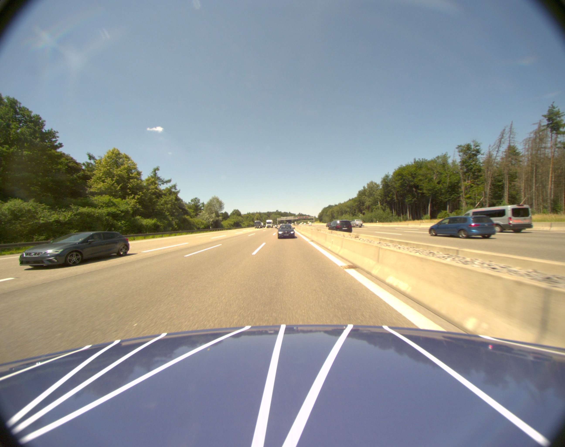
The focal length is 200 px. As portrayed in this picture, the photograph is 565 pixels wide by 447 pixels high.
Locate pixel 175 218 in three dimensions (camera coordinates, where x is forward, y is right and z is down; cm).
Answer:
(4465, -2435, -157)

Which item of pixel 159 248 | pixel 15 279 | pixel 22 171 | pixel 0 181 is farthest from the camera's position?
pixel 22 171

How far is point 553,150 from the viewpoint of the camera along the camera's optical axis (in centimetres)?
4417

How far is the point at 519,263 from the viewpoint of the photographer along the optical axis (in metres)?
6.79

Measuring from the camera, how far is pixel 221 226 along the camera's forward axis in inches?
2831

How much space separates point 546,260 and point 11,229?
1398 inches

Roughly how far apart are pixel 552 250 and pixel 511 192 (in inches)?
3341

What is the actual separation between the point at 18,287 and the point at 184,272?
15.3 ft

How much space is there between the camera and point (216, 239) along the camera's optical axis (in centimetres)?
2320

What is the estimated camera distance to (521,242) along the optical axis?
11817 millimetres

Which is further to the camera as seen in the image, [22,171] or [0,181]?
[22,171]

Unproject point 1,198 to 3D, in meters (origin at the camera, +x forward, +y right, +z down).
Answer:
(20.31, -28.87, -2.82)

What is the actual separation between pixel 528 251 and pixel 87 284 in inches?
685

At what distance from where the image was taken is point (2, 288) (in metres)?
6.04

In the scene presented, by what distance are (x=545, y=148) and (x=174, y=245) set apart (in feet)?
244

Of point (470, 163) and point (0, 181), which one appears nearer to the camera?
point (0, 181)

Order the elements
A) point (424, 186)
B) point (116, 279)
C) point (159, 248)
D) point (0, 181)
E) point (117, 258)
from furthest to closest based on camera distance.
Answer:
1. point (424, 186)
2. point (0, 181)
3. point (159, 248)
4. point (117, 258)
5. point (116, 279)

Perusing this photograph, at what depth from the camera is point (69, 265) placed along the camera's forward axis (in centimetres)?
849

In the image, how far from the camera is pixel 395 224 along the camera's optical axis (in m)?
44.0

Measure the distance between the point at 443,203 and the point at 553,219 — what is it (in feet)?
245

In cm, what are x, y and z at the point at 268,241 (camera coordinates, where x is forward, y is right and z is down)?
(1849, -138, 146)

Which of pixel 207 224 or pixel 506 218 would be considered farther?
pixel 207 224

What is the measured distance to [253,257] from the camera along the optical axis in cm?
983
